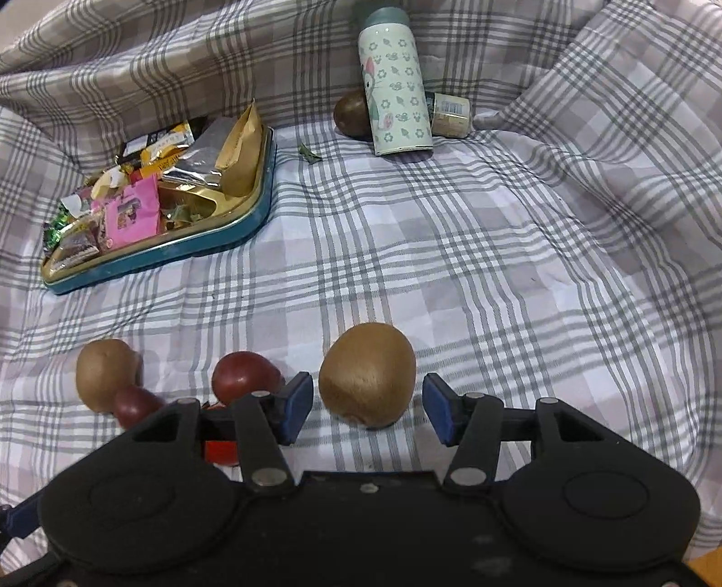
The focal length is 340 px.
[request] Depth-wise, which is further back, the dark red fruit at (x=244, y=378) or the surface at (x=150, y=356)?
[reply] the surface at (x=150, y=356)
[request] the depth at the surface at (x=308, y=17), in centimeters?
[reply] 28.0 cm
[request] In terms of distance from the camera, does the surface at (x=267, y=329) exceed the surface at (x=396, y=427)? True or false?
[reply] true
[request] what is distance between the dark red fruit at (x=244, y=378) and the surface at (x=396, y=427)
[centimeters]
[reply] 9.3 cm
